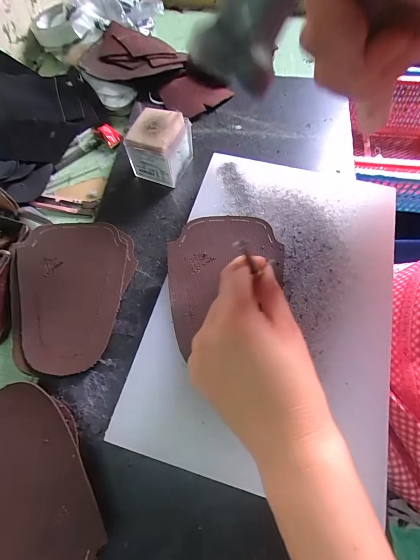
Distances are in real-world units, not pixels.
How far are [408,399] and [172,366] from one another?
0.857ft

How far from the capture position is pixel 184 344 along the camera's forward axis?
0.797 feet

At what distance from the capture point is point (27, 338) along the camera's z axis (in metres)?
0.27

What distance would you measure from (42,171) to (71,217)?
8.1 cm

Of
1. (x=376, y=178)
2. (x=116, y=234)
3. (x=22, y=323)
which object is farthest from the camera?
(x=376, y=178)

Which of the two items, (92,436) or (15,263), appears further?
(15,263)

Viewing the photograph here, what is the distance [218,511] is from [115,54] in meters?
0.56

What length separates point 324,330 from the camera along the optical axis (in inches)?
9.70

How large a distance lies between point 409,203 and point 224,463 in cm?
67.8

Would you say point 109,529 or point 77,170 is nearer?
point 109,529

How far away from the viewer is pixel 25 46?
0.46 m

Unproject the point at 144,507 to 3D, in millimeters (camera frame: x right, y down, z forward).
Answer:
(-50, 173, 223)

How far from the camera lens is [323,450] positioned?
0.15m

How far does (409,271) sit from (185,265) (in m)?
0.28

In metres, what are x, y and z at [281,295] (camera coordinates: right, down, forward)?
(0.051, 0.011, 0.209)

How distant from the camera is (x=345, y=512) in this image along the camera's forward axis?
13.7 cm

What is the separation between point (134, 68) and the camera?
1.379 ft

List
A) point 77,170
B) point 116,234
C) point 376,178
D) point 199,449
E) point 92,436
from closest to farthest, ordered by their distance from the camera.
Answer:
point 199,449 → point 92,436 → point 116,234 → point 77,170 → point 376,178

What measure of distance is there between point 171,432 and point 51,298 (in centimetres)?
17.5

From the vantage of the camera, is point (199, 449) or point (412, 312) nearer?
point (199, 449)

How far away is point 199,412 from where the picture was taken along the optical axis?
8.74 inches

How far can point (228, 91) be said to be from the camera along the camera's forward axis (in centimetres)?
41.2

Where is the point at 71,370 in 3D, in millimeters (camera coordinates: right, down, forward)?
(-121, 79, 255)
